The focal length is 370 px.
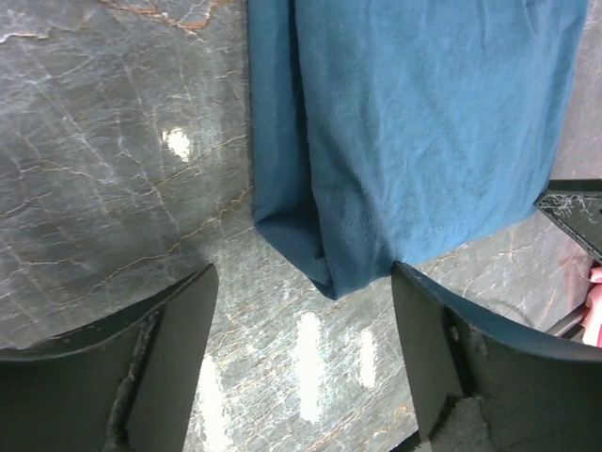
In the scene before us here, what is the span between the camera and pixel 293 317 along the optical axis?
0.19 m

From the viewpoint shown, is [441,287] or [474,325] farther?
[441,287]

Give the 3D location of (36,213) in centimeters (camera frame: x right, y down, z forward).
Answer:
(-8.3, -0.4, 11.2)

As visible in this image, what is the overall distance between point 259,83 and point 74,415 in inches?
4.63

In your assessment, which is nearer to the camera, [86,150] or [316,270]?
[86,150]

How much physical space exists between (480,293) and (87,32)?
308 millimetres

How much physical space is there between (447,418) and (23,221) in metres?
0.13

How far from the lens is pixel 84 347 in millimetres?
70

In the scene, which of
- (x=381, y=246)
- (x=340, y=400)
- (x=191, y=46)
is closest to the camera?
(x=191, y=46)

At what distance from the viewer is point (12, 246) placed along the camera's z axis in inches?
4.36

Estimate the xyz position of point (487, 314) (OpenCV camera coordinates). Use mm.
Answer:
(46, 22, 93)

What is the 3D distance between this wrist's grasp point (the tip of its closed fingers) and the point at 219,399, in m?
0.08

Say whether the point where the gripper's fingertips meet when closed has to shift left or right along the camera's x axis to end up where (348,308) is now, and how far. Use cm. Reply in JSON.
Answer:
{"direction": "right", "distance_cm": 2.6}

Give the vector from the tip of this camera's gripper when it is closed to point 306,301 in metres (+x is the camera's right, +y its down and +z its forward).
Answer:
(0.002, 0.020, 0.040)

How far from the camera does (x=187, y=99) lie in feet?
0.42

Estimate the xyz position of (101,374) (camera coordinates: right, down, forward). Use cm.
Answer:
(-3.8, 2.7, 6.8)

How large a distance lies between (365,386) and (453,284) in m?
0.10

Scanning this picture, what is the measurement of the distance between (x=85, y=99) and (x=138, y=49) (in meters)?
0.02

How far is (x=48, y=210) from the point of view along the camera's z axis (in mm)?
114

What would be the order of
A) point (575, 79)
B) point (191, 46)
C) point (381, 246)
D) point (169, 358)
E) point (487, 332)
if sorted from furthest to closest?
point (575, 79)
point (381, 246)
point (191, 46)
point (169, 358)
point (487, 332)

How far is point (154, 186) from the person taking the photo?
0.13 m

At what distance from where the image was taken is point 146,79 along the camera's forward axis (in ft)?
0.39

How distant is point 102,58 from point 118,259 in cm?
6.6

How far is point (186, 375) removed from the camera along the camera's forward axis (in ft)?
0.38

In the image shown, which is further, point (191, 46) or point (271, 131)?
point (271, 131)

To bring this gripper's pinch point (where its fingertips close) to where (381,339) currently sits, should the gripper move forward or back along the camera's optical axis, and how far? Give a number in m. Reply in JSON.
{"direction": "forward", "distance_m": 0.090}

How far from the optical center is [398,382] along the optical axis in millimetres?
268
